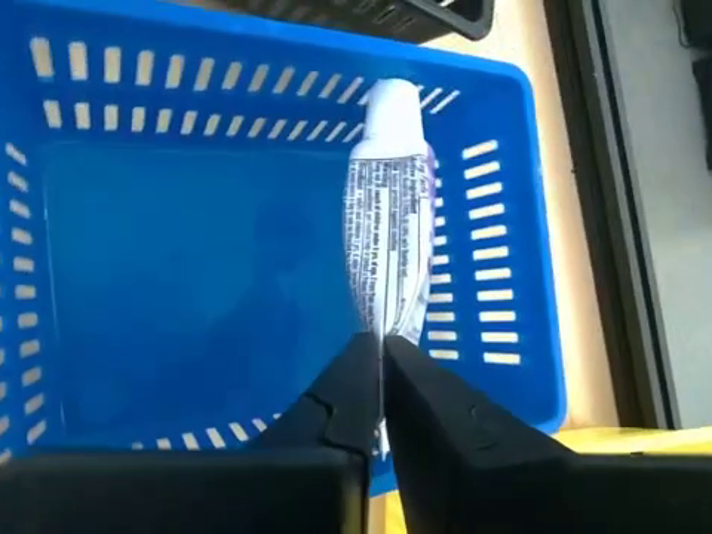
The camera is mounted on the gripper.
(1) Let me know the depth of the small white tube at (387, 223). Report lengths in metres.
Solution: Its depth is about 0.117 metres.
(2) From the camera's point of view, which is nearer: the surface at (429, 398) or the surface at (683, 343)?
Solution: The surface at (429, 398), I think.
(3) Depth estimate for the surface at (223, 312), please. Report lengths in metres.
Solution: Close to 0.152 metres.
(4) What is the true 3D distance from the small white tube at (387, 223) to the surface at (184, 322) (metres)?
Solution: About 0.073 metres, straight-line.
(5) 0.1 metres: is the surface at (324, 193) farther than that from the camera? True or false?
Solution: true
